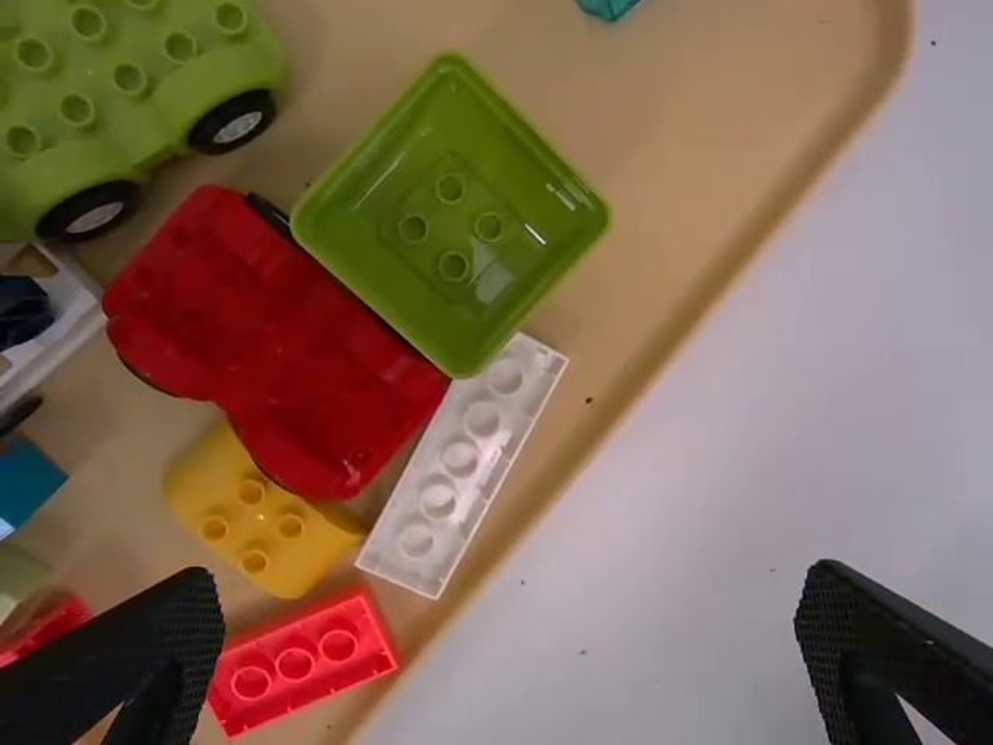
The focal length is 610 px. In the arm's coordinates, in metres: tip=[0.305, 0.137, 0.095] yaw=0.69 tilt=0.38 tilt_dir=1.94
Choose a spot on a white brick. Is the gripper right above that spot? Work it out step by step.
White brick: at (461, 466)
Going straight down, the gripper lands at: (471, 447)
Offset right in the image: about -0.004 m
Offset up in the image: about -0.006 m
Image right, in the arm's axes = (cos(yaw), sin(yaw)) = (cos(0.69), sin(0.69)) = (0.771, 0.637)
Image up, in the arm's axes = (-sin(yaw), cos(yaw)) = (-0.637, 0.771)
Move = offset right * image right + offset up * image up = -0.004 * (0.771, 0.637) + (-0.006) * (-0.637, 0.771) = (0.001, -0.007) m
Target = tip + move = (0.305, 0.137) + (0.001, -0.007) = (0.306, 0.130) m
Length of the move = sqrt(0.001^2 + (-0.007)^2) = 0.007 m
Lined up (within 0.02 m)? 0.007 < 0.02, so yes
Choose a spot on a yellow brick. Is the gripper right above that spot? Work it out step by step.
Yellow brick: at (256, 519)
Going straight down, the gripper lands at: (471, 447)
Offset right in the image: about -0.069 m
Offset up in the image: about -0.019 m
Image right, in the arm's axes = (cos(yaw), sin(yaw)) = (cos(0.69), sin(0.69)) = (0.771, 0.637)
Image up, in the arm's axes = (-sin(yaw), cos(yaw)) = (-0.637, 0.771)
Move = offset right * image right + offset up * image up = -0.069 * (0.771, 0.637) + (-0.019) * (-0.637, 0.771) = (-0.041, -0.059) m
Target = tip + move = (0.305, 0.137) + (-0.041, -0.059) = (0.264, 0.078) m
Length of the move = sqrt((-0.041)^2 + (-0.059)^2) = 0.072 m
Lined up (within 0.02 m)? 0.072 >= 0.02, so no
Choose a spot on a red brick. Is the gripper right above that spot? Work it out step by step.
Red brick: at (304, 661)
Going straight down, the gripper lands at: (471, 447)
Offset right in the image: about -0.060 m
Offset up in the image: about -0.076 m
Image right, in the arm's axes = (cos(yaw), sin(yaw)) = (cos(0.69), sin(0.69)) = (0.771, 0.637)
Image up, in the arm's axes = (-sin(yaw), cos(yaw)) = (-0.637, 0.771)
Move = offset right * image right + offset up * image up = -0.060 * (0.771, 0.637) + (-0.076) * (-0.637, 0.771) = (0.002, -0.097) m
Target = tip + move = (0.305, 0.137) + (0.002, -0.097) = (0.307, 0.040) m
Length of the move = sqrt(0.002^2 + (-0.097)^2) = 0.097 m
Lined up (within 0.02 m)? 0.097 >= 0.02, so no
